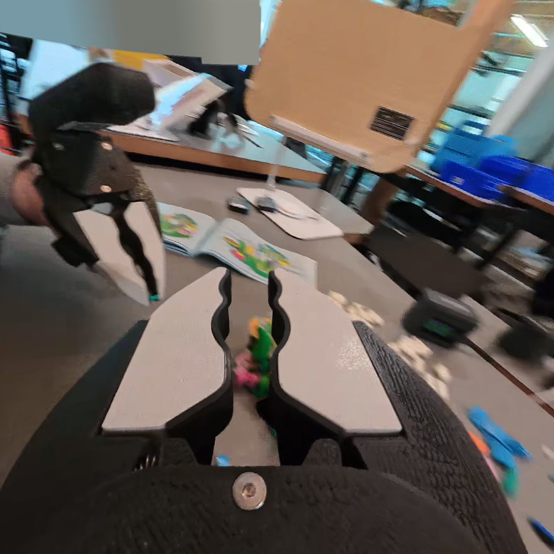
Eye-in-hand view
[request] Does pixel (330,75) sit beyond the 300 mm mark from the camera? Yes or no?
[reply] Yes.
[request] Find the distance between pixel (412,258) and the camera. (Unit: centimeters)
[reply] Estimated at 65.5 cm.
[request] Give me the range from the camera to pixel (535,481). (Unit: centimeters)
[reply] It's 30.1 cm away.
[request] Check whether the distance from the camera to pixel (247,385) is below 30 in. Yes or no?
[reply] Yes.
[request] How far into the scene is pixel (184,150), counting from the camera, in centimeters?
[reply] Depth: 65.7 cm.
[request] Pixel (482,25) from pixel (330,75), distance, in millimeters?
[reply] Roughly 2690 mm in a straight line.
